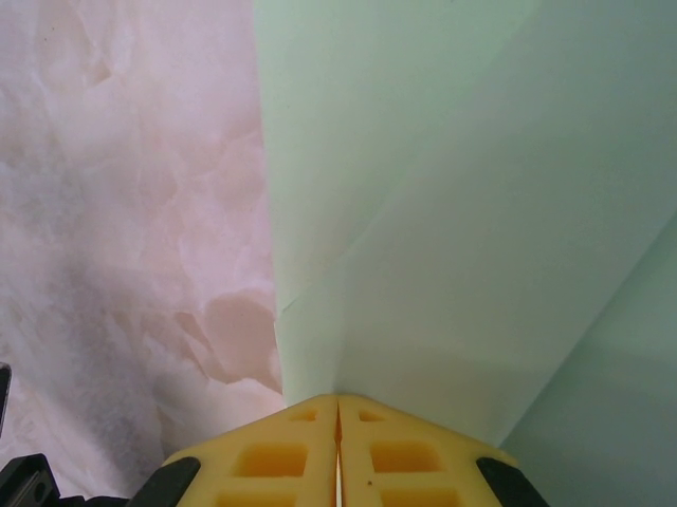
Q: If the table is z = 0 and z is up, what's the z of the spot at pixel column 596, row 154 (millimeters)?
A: 0
